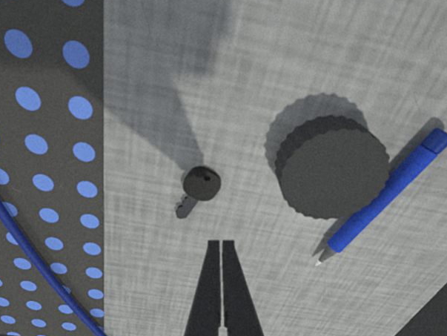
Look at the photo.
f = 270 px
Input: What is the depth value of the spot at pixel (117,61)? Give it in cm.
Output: Around 13.4 centimetres
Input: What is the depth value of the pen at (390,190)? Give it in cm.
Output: Around 16.0 centimetres
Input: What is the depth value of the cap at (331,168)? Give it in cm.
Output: Around 14.2 centimetres
